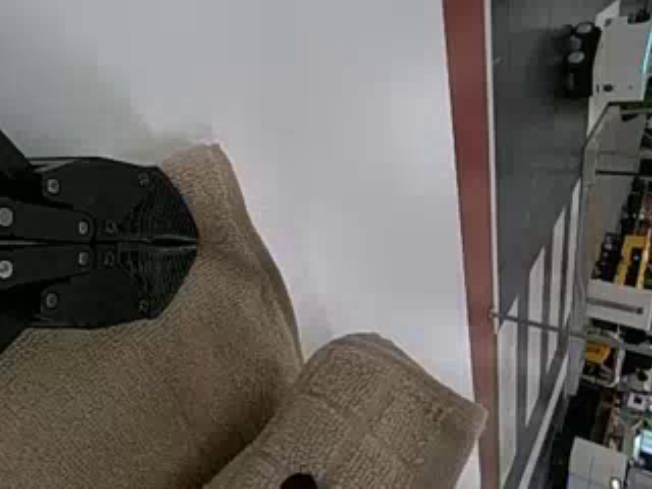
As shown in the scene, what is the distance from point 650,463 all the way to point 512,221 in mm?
7303

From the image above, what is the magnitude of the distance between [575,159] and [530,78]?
204.1 cm

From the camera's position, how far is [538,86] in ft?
10.75

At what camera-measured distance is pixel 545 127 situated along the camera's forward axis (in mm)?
3579

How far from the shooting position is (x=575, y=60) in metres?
4.06

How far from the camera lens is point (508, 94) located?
9.158 ft

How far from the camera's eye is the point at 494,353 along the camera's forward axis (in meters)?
3.41

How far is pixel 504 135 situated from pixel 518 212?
0.75m

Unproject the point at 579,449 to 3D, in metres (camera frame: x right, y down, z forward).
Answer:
(4.048, 3.271, 6.915)

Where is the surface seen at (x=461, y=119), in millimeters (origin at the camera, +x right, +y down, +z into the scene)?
(710, -658, 2292)

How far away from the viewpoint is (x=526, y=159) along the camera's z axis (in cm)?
331.1

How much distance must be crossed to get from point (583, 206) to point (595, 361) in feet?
11.08

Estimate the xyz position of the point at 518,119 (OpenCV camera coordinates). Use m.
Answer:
(1.340, -0.874, 3.031)

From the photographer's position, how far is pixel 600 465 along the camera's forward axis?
22.420 feet

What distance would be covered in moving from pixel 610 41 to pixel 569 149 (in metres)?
1.03

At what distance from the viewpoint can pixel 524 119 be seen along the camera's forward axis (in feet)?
10.29

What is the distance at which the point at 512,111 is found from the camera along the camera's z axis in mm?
2903
